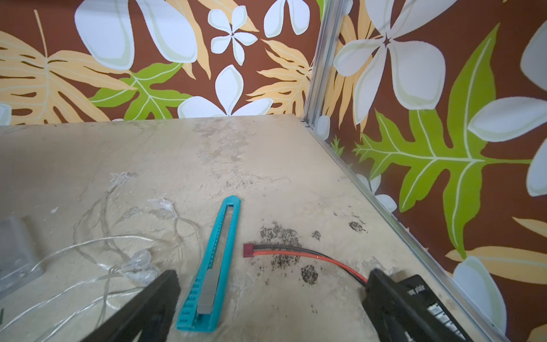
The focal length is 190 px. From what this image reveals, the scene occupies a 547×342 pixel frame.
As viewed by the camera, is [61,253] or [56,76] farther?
[56,76]

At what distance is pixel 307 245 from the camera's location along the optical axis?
23.4 centimetres

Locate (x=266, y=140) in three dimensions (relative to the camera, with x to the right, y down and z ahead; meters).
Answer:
(-0.014, -0.059, 0.404)

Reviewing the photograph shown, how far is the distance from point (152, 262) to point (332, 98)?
46.8cm

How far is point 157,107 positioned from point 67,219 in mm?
272

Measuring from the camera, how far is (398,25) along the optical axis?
30.4 centimetres

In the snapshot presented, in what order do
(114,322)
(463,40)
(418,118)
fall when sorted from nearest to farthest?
(114,322) < (463,40) < (418,118)

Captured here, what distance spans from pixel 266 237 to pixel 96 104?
42.9 cm

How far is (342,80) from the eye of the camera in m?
0.438

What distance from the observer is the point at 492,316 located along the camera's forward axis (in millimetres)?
234

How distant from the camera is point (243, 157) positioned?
0.349 meters

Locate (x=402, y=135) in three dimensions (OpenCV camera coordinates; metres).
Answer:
(0.210, -0.055, 0.319)

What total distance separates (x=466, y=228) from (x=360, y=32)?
0.352 meters

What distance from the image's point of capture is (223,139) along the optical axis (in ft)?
1.273

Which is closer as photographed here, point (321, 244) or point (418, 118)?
point (321, 244)

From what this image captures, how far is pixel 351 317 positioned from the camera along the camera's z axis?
18.2 cm

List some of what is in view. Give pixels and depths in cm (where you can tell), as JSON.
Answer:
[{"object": "string lights", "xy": [142, 258]}, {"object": "teal utility knife", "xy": [215, 268], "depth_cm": 19.5}, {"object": "red-and-black wire", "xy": [295, 252]}]

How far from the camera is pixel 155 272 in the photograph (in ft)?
0.624
